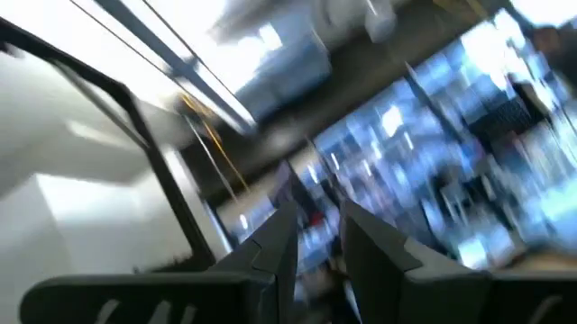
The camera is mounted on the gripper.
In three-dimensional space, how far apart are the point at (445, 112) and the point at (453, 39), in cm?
92.5 cm.
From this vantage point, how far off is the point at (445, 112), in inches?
137.1 in.
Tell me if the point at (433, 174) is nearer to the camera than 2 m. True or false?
False.
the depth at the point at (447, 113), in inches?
137.1 in.
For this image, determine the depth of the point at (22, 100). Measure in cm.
204.4 cm.
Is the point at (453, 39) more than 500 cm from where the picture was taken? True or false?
False.
